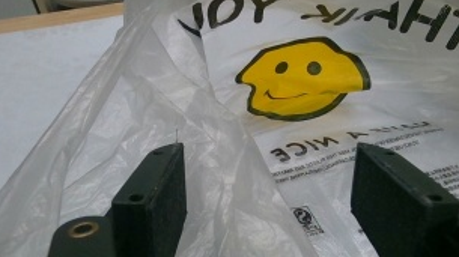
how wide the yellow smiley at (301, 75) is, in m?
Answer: roughly 0.065m
